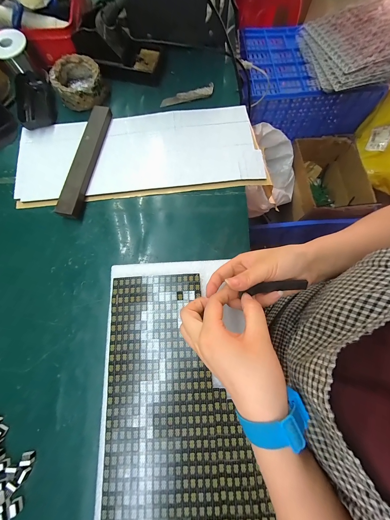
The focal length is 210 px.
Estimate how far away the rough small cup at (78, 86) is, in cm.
38.4
